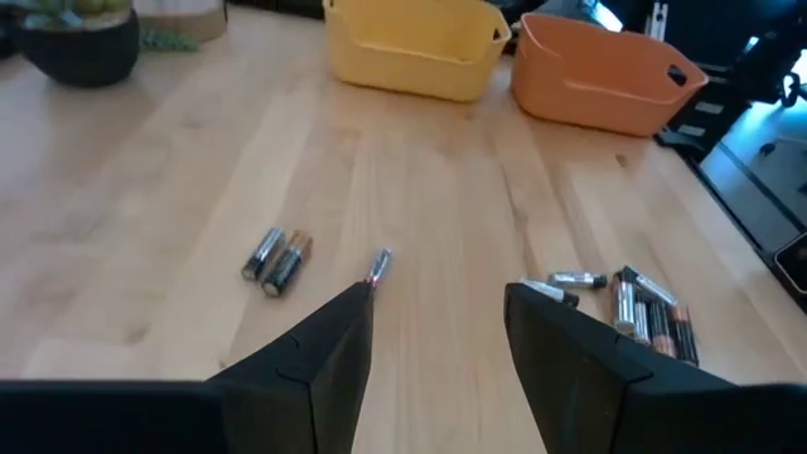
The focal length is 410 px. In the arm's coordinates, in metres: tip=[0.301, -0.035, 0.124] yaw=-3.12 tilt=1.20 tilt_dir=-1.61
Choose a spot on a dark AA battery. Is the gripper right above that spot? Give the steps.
Dark AA battery: pixel (682, 332)
Where the gripper would land: below the image
Offset right in the image ≈ 0.200 m
Offset up in the image ≈ 0.094 m
Image right, in the arm's axes = (cos(yaw), sin(yaw)) = (cos(-3.12), sin(-3.12)) = (-1.000, -0.022)
Image up, in the arm's axes = (-sin(yaw), cos(yaw)) = (0.022, -1.000)
Move = offset right × image right + offset up × image up = 0.200 × (-1.000, -0.022) + 0.094 × (0.022, -1.000) = (-0.198, -0.098) m
Target = tip + move = (0.301, -0.035) + (-0.198, -0.098) = (0.103, -0.133) m
Distance to move = √((-0.198)² + (-0.098)²) = 0.221 m
Lined up (within 0.02 m)? 0.221 ≥ 0.02, so no
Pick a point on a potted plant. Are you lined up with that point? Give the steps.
Potted plant: pixel (77, 35)
Where the gripper would land: below the image
Offset right in the image ≈ -0.279 m
Offset up in the image ≈ 0.289 m
Image right, in the arm's axes = (cos(yaw), sin(yaw)) = (cos(-3.12), sin(-3.12)) = (-1.000, -0.022)
Image up, in the arm's axes = (-sin(yaw), cos(yaw)) = (0.022, -1.000)
Move = offset right × image right + offset up × image up = -0.279 × (-1.000, -0.022) + 0.289 × (0.022, -1.000) = (0.285, -0.283) m
Target = tip + move = (0.301, -0.035) + (0.285, -0.283) = (0.586, -0.318) m
Distance to move = √(0.285² + (-0.283)²) = 0.402 m
Lined up (within 0.02 m)? 0.402 ≥ 0.02, so no
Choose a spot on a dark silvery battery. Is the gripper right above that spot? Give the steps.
Dark silvery battery: pixel (270, 246)
Where the gripper would land: below the image
Offset right in the image ≈ -0.084 m
Offset up in the image ≈ 0.129 m
Image right, in the arm's axes = (cos(yaw), sin(yaw)) = (cos(-3.12), sin(-3.12)) = (-1.000, -0.022)
Image up, in the arm's axes = (-sin(yaw), cos(yaw)) = (0.022, -1.000)
Move = offset right × image right + offset up × image up = -0.084 × (-1.000, -0.022) + 0.129 × (0.022, -1.000) = (0.087, -0.127) m
Target = tip + move = (0.301, -0.035) + (0.087, -0.127) = (0.388, -0.162) m
Distance to move = √(0.087² + (-0.127)²) = 0.154 m
Lined up (within 0.02 m)? 0.154 ≥ 0.02, so no
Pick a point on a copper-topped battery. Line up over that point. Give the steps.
Copper-topped battery: pixel (279, 276)
Where the gripper would land: below the image
Offset right in the image ≈ -0.073 m
Offset up in the image ≈ 0.105 m
Image right, in the arm's axes = (cos(yaw), sin(yaw)) = (cos(-3.12), sin(-3.12)) = (-1.000, -0.022)
Image up, in the arm's axes = (-sin(yaw), cos(yaw)) = (0.022, -1.000)
Move = offset right × image right + offset up × image up = -0.073 × (-1.000, -0.022) + 0.105 × (0.022, -1.000) = (0.075, -0.103) m
Target = tip + move = (0.301, -0.035) + (0.075, -0.103) = (0.376, -0.138) m
Distance to move = √(0.075² + (-0.103)²) = 0.127 m
Lined up already (within 0.02 m)? 0.127 ≥ 0.02, so no
